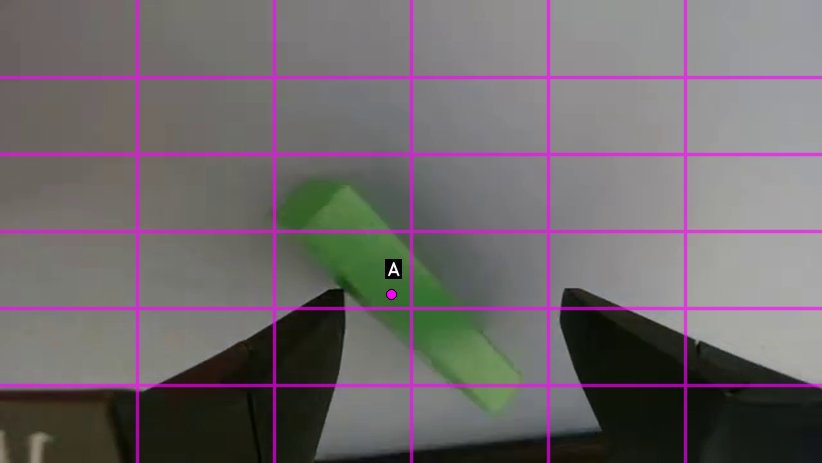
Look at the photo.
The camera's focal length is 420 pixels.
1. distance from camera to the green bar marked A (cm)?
9 cm from the camera.
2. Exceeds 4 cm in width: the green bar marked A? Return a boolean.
False
